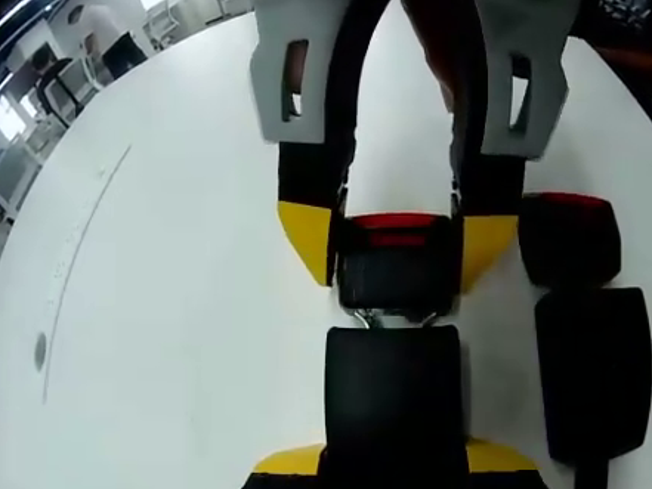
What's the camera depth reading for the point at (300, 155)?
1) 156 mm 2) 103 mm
2) 103 mm
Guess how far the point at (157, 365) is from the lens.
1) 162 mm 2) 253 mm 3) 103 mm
1) 162 mm
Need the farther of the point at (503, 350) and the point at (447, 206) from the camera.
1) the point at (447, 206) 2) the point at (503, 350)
1) the point at (447, 206)
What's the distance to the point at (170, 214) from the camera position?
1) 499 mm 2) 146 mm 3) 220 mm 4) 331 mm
3) 220 mm
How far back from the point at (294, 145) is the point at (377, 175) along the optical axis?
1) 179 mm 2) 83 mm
2) 83 mm
